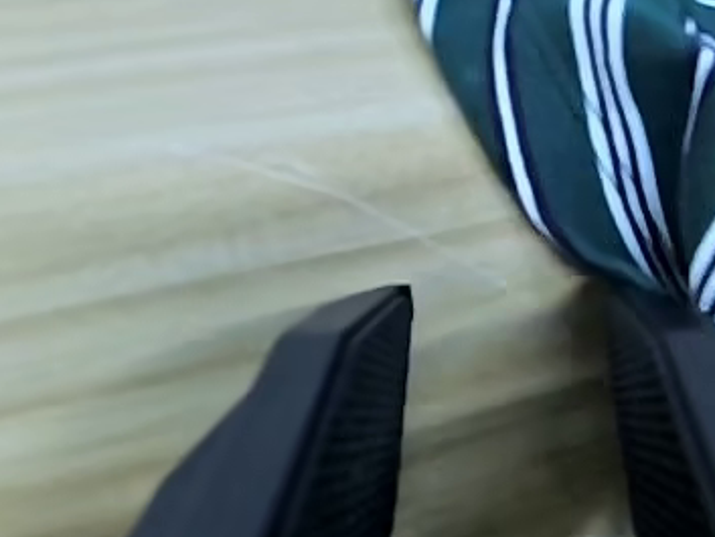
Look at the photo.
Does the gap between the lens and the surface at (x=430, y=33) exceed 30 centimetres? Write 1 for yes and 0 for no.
0
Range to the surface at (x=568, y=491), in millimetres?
approximately 92 millimetres
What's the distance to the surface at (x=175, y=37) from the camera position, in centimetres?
approximately 13.1 centimetres
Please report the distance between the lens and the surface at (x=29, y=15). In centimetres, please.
approximately 13.1 centimetres
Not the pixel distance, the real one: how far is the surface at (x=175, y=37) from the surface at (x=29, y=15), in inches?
approximately 1.1 inches
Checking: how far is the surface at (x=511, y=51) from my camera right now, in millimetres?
approximately 124 millimetres
